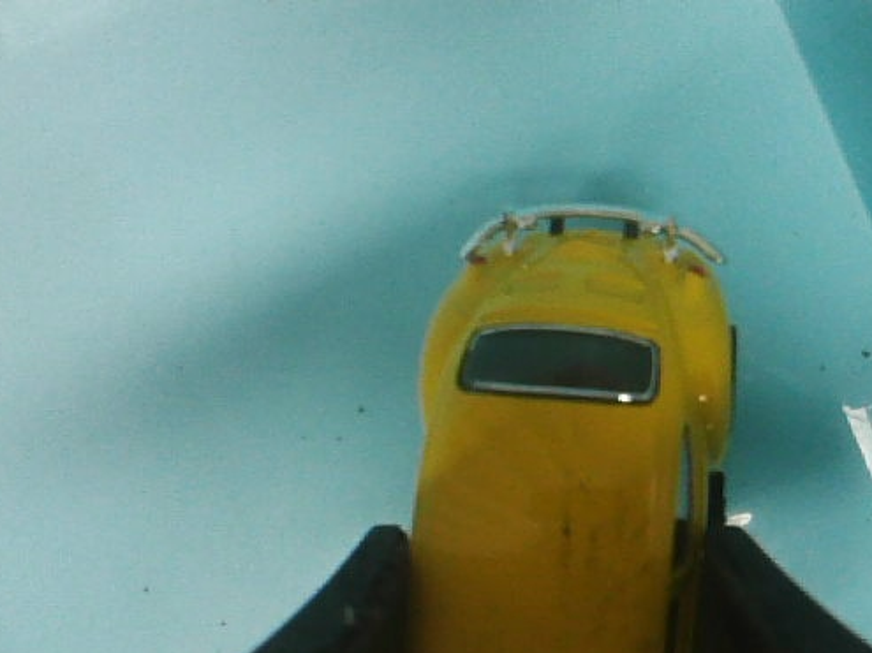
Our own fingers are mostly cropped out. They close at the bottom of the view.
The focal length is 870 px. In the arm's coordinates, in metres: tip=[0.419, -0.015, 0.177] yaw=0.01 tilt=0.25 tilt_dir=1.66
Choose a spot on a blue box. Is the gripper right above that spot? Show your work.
Blue box: pixel (201, 264)
Going straight down, the gripper lands at: (549, 633)
Gap right in the image: about -0.070 m
Gap up in the image: about 0.048 m
Image right, in the arm's axes = (cos(yaw), sin(yaw)) = (cos(0.01), sin(0.01)) = (1.000, 0.010)
Image up, in the arm's axes = (-sin(yaw), cos(yaw)) = (-0.010, 1.000)
Move = gap right * image right + gap up * image up = -0.070 * (1.000, 0.010) + 0.048 * (-0.010, 1.000) = (-0.070, 0.047) m
Goal = tip + move = (0.419, -0.015) + (-0.070, 0.047) = (0.349, 0.032) m
Distance to move = sqrt((-0.070)^2 + 0.047^2) = 0.084 m
Lined up (within 0.02 m)? 0.084 >= 0.02, so no
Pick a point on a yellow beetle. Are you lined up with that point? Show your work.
Yellow beetle: pixel (561, 530)
Going straight down, the gripper lands at: (549, 633)
Gap right in the image: about 0.000 m
Gap up in the image: about 0.017 m
Image right, in the arm's axes = (cos(yaw), sin(yaw)) = (cos(0.01), sin(0.01)) = (1.000, 0.010)
Image up, in the arm's axes = (-sin(yaw), cos(yaw)) = (-0.010, 1.000)
Move = gap right * image right + gap up * image up = 0.000 * (1.000, 0.010) + 0.017 * (-0.010, 1.000) = (0.000, 0.017) m
Goal = tip + move = (0.419, -0.015) + (0.000, 0.017) = (0.419, 0.002) m
Distance to move = sqrt(0.000^2 + 0.017^2) = 0.017 m
Lined up (within 0.02 m)? 0.017 < 0.02, so yes
